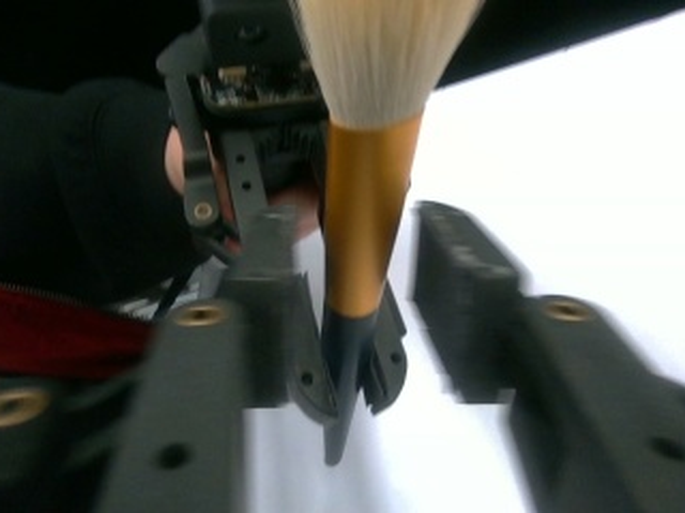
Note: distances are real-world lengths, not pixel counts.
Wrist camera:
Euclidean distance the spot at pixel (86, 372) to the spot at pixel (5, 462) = 28.1 centimeters
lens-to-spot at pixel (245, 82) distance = 15.0 centimeters
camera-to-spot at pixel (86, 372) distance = 29.6 centimeters
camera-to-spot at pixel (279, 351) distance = 8.3 centimeters
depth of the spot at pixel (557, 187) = 31.7 centimeters
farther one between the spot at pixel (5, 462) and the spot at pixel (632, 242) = the spot at pixel (632, 242)
